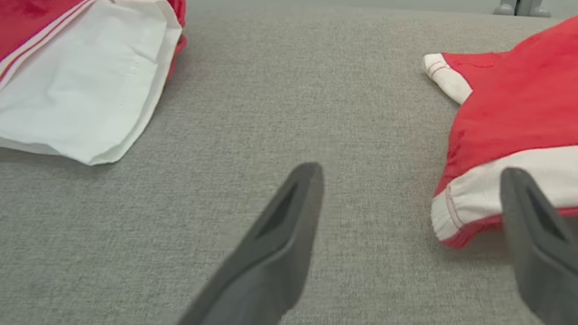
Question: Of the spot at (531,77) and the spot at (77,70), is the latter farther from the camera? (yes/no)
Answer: yes

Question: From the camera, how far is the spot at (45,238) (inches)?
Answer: Roughly 9.2 inches from the viewpoint.

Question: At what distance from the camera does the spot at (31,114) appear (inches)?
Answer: It's 11.1 inches away.

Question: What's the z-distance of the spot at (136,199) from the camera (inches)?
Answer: 9.7 inches.

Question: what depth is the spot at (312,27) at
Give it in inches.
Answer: The spot at (312,27) sits about 15.3 inches away.

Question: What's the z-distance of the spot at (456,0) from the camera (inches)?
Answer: I'd say 29.7 inches.

